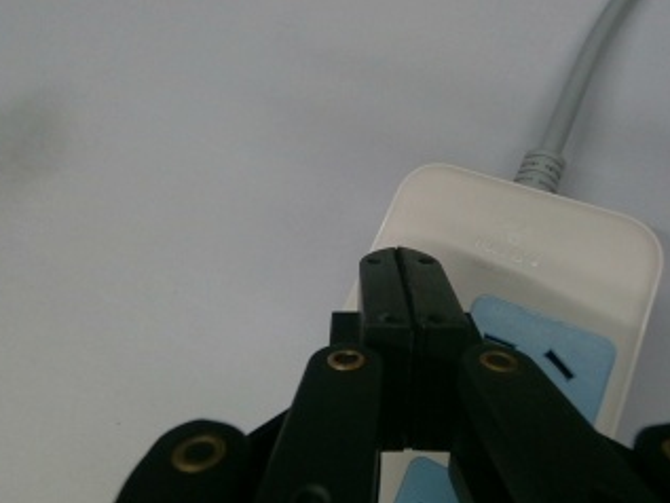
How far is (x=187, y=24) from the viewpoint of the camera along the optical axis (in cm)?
21.4

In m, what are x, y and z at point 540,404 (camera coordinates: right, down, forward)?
(0.027, 0.020, 0.060)

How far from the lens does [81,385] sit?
0.167 m

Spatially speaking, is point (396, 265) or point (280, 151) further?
point (280, 151)

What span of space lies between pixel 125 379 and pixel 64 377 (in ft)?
0.086

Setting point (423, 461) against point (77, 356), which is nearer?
point (423, 461)

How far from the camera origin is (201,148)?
189 mm

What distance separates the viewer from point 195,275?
17.0 cm

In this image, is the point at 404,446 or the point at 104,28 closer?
the point at 404,446

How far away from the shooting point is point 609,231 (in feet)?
0.372

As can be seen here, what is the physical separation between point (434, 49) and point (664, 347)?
13.0cm

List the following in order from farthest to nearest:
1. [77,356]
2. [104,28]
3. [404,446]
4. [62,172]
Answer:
1. [104,28]
2. [62,172]
3. [77,356]
4. [404,446]

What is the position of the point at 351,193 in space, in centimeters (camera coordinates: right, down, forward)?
(0.6, -2.1, 16.6)

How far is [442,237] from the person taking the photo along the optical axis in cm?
12.3

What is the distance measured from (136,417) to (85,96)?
15.0cm

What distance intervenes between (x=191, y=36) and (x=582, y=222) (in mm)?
184

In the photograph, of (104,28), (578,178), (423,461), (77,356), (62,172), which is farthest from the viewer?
(104,28)

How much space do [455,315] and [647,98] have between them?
0.130 m

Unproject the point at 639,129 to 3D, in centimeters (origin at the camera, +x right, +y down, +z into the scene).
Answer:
(10.1, -4.0, 14.8)

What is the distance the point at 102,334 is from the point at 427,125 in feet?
0.468

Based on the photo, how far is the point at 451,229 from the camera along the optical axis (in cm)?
12.3

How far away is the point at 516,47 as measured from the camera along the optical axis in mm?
169

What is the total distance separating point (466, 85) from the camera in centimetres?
16.9
